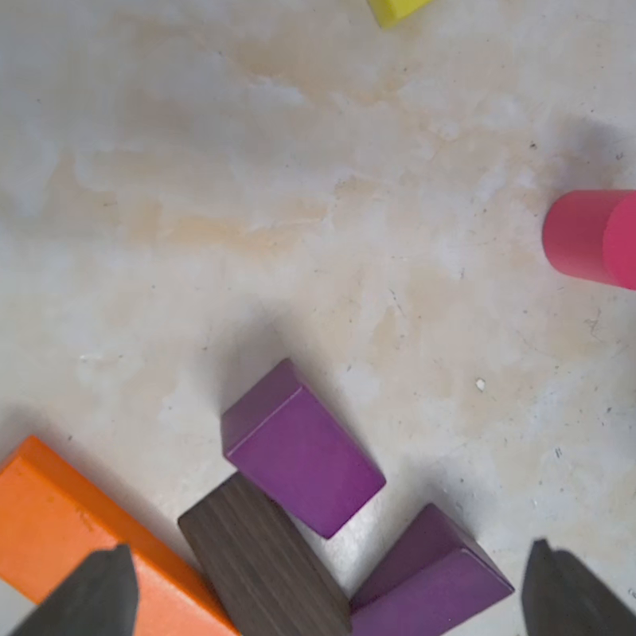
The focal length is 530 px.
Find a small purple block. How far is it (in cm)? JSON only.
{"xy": [288, 442], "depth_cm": 16.0}
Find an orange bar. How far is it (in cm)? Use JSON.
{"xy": [33, 522], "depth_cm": 15.2}
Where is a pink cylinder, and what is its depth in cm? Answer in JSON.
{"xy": [611, 233], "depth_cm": 16.6}
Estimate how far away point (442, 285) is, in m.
0.186
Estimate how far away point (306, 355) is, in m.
0.178
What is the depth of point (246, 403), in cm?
16.8
